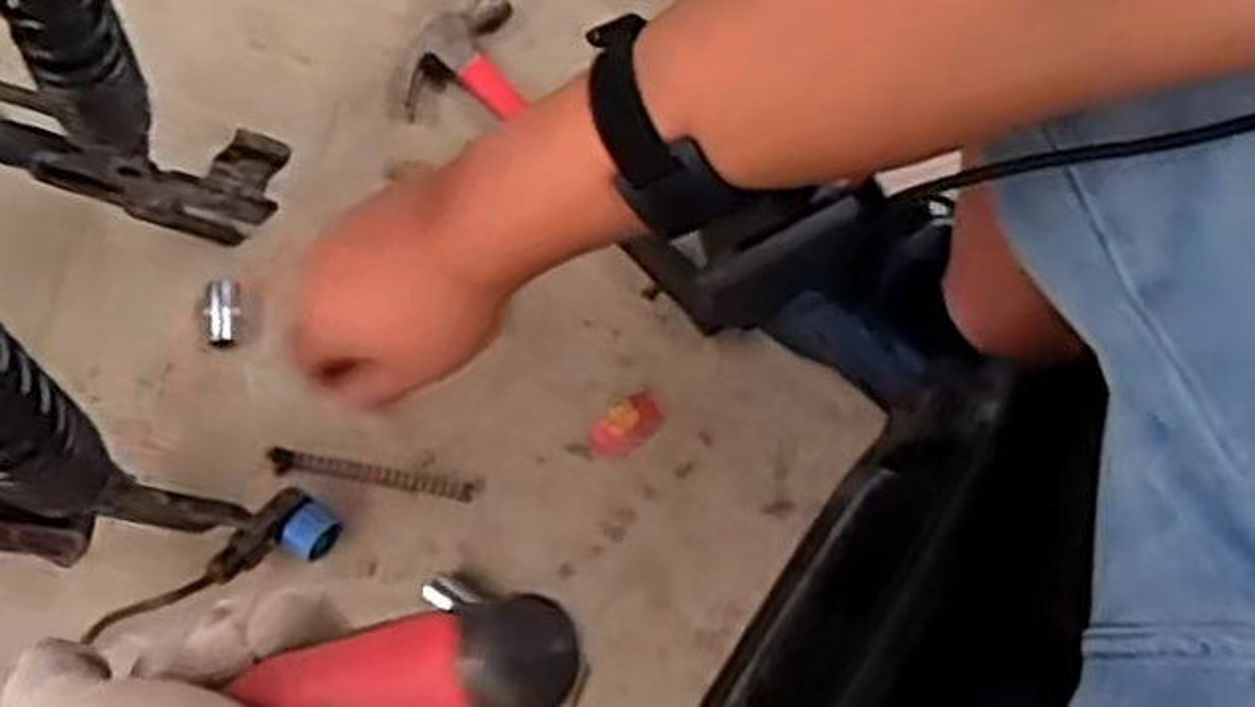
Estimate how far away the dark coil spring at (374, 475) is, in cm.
76.5
